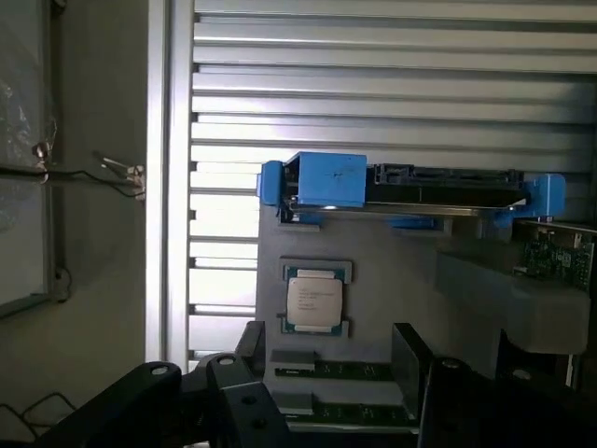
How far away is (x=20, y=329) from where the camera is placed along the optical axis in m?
1.167

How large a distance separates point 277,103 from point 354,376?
0.225 m

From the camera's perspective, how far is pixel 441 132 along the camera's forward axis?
0.981 ft

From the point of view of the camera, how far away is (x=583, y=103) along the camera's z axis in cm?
29.4

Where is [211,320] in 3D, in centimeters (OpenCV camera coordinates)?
(-7.3, 7.8, 31.0)

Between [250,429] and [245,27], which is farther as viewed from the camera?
[245,27]

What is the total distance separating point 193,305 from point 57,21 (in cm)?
122.0

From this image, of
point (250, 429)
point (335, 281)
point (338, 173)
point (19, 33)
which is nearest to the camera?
point (250, 429)

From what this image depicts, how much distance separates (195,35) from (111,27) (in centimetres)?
102.1

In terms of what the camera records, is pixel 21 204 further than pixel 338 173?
Yes

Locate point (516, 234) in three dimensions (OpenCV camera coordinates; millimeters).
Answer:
(155, 4, 259)

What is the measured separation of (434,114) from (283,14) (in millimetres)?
148

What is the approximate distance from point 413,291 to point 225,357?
8.86 inches

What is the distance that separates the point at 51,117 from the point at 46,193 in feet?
0.717

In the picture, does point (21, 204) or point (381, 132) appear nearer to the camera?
point (381, 132)

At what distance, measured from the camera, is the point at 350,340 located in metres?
0.301

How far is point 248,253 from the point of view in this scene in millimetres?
306

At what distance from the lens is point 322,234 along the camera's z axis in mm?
297

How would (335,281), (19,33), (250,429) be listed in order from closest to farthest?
(250,429) < (335,281) < (19,33)

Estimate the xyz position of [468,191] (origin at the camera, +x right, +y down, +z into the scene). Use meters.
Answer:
(0.069, -0.015, 0.147)

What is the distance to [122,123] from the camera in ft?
3.594

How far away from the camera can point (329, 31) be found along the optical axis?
297mm

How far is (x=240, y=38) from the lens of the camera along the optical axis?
0.299 meters
